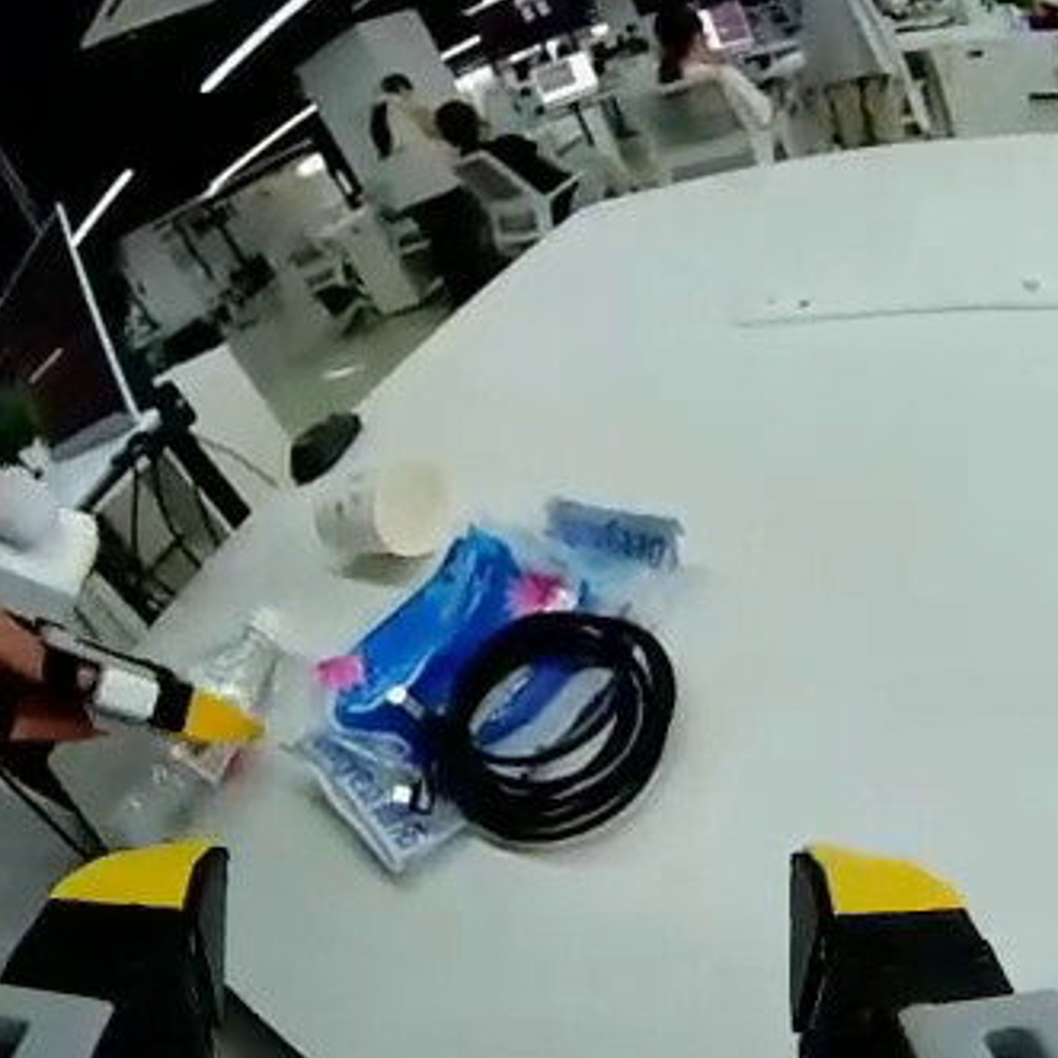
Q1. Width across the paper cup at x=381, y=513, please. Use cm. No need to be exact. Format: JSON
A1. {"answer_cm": 6}

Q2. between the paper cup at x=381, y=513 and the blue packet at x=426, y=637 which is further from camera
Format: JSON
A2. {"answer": "paper cup"}

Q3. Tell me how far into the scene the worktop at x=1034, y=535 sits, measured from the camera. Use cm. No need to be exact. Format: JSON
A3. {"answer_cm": 24}

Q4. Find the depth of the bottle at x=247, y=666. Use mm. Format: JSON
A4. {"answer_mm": 380}

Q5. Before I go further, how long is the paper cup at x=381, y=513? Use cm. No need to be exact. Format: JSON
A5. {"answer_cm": 9}

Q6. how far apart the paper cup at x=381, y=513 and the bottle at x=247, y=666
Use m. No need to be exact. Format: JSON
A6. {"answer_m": 0.13}

